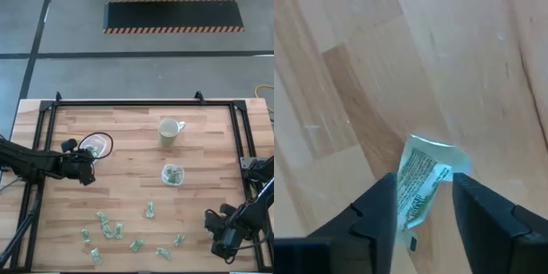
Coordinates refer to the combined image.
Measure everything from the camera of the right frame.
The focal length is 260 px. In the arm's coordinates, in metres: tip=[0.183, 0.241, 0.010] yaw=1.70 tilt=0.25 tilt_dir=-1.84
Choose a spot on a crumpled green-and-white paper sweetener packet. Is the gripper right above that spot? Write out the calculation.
Crumpled green-and-white paper sweetener packet: at (422, 180)
Where the gripper would land: (435, 173)
Gap right in the image ~ -0.006 m
Gap up in the image ~ -0.003 m
Image right, in the arm's axes = (cos(yaw), sin(yaw)) = (cos(1.70), sin(1.70)) = (-0.129, 0.992)
Image up, in the arm's axes = (-sin(yaw), cos(yaw)) = (-0.992, -0.129)
Move = gap right * image right + gap up * image up = -0.006 * (-0.129, 0.992) + (-0.003) * (-0.992, -0.129) = (0.004, -0.006) m
Goal = tip + move = (0.183, 0.241) + (0.004, -0.006) = (0.187, 0.235) m
Length of the move = sqrt(0.004**2 + (-0.006)**2) = 0.007 m
Lined up (within 0.02 m)? 0.007 < 0.02, so yes
